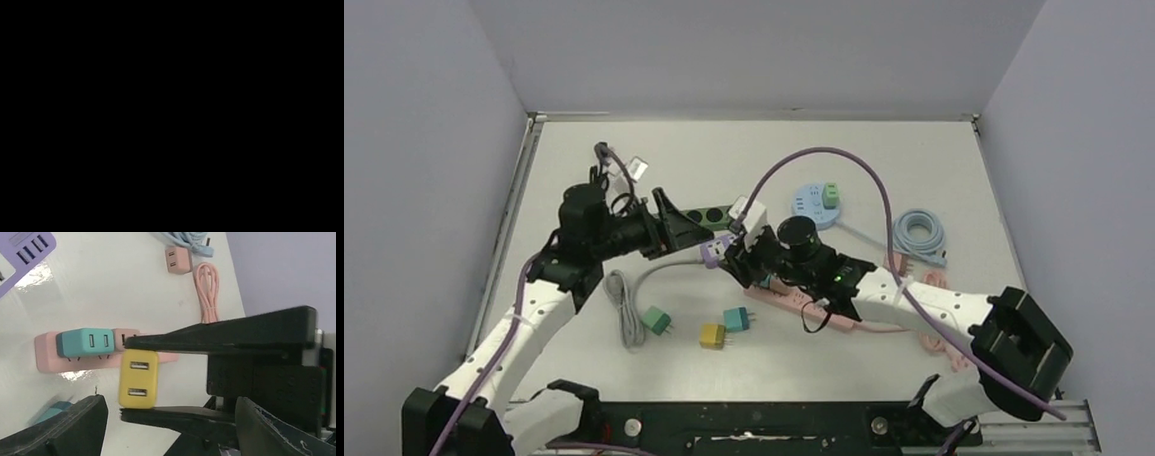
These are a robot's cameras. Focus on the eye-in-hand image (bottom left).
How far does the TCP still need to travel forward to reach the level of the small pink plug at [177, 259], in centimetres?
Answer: 37 cm
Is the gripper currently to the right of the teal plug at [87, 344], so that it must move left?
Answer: Yes
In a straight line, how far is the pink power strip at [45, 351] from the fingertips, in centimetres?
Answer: 20 cm
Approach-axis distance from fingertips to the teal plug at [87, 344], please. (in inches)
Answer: 4 in
